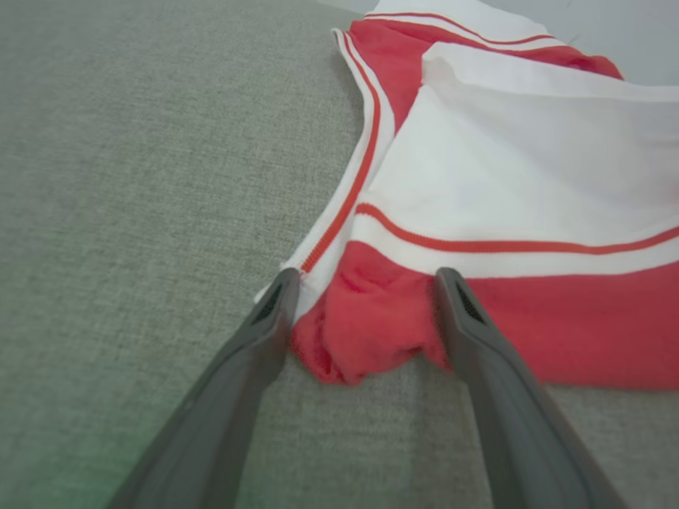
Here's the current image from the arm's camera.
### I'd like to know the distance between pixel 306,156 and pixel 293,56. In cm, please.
~7.6cm

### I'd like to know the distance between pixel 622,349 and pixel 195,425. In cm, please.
~11.7cm

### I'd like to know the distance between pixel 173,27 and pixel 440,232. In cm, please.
~17.0cm

